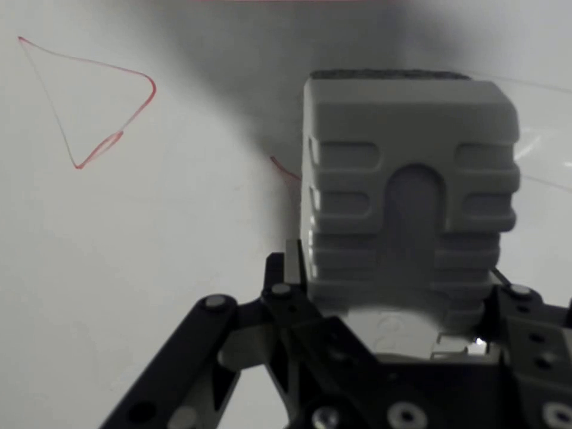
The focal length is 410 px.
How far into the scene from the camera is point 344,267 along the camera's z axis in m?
0.122

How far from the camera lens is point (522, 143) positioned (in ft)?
0.593

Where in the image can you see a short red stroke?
(282, 168)

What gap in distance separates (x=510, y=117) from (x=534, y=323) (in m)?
0.053

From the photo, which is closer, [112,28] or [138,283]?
[112,28]

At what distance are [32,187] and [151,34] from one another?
127 mm

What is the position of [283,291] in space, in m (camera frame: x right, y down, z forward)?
(-0.001, 0.023, 0.121)

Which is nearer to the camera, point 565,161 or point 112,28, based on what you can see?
point 565,161

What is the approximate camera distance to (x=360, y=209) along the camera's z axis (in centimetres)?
11.6

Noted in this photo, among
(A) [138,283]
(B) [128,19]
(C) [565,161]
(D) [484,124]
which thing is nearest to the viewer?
(D) [484,124]

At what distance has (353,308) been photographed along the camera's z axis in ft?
0.421

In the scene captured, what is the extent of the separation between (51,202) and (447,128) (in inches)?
9.61

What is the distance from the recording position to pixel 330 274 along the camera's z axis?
0.408 ft

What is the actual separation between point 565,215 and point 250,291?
0.545ft

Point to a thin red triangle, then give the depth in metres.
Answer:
(154,89), 0.220 metres

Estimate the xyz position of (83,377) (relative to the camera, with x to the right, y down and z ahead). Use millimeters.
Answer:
(-148, 119, 302)

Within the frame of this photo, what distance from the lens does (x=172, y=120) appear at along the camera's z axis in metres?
0.223

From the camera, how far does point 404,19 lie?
180mm

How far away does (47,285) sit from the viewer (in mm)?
282

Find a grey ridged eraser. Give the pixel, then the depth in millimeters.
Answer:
(413,131), 110 millimeters
